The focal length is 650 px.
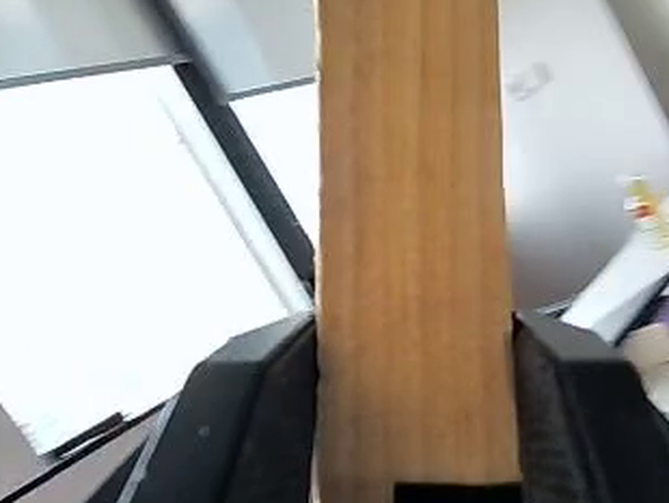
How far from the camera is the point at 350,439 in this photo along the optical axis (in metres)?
0.094

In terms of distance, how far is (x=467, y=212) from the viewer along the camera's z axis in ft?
0.318

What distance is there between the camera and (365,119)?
0.102 m

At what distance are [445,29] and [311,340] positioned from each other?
5.2 cm

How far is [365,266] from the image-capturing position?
9.8 cm

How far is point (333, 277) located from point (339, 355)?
12 millimetres

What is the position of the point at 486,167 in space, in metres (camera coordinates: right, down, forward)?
(0.023, -0.013, 0.098)

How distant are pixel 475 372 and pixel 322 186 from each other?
0.119 ft

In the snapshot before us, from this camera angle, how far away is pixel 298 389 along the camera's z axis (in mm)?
88

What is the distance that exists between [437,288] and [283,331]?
0.075 ft

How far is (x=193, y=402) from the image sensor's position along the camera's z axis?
0.073 m

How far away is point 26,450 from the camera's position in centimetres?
148.0

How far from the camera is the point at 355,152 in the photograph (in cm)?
10.1

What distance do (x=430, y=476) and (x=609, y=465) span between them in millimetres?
36

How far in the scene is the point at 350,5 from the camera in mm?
106

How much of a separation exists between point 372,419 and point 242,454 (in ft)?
0.100

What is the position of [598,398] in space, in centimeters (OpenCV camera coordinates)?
(2.8, 1.6, 6.7)

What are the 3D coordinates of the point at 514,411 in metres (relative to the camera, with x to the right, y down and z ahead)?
(0.026, 0.023, 0.091)
